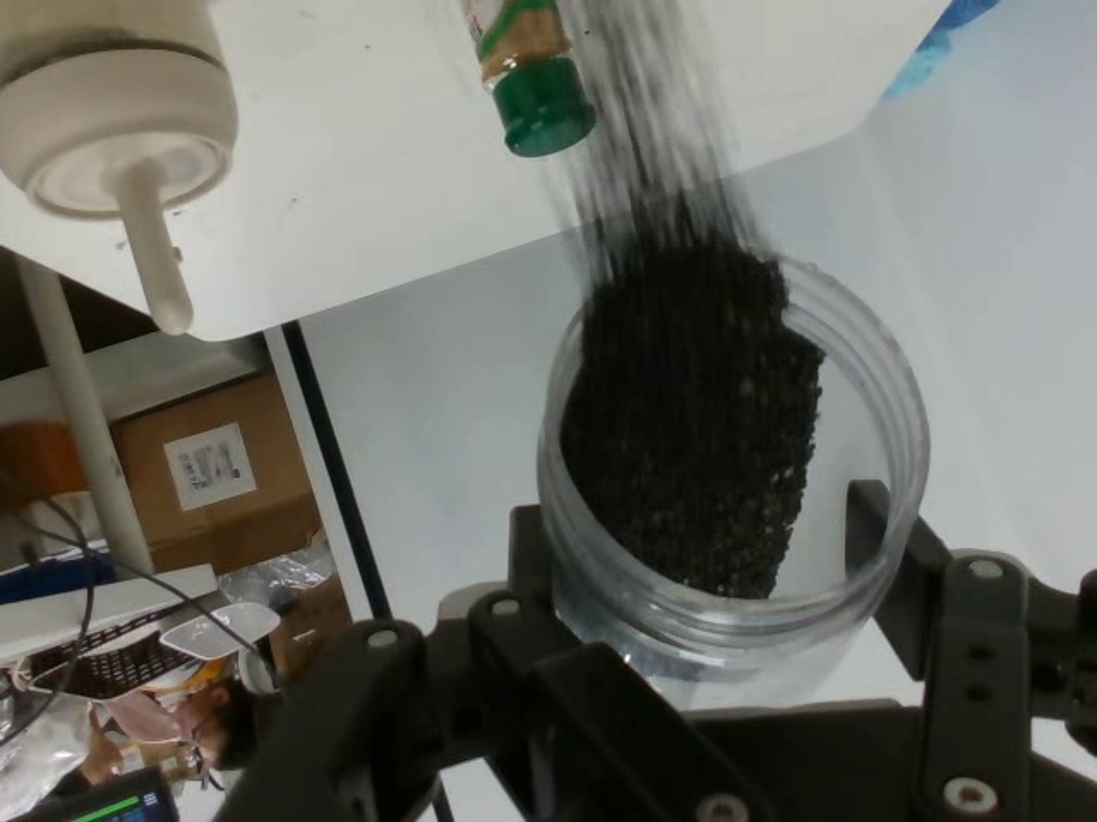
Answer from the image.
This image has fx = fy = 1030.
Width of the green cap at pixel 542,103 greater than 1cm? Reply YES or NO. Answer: YES
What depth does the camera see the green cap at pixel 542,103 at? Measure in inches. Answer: 14.9in
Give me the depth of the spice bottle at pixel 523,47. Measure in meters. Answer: 0.383m
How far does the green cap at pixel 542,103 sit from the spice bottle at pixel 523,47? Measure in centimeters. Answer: 2.3cm
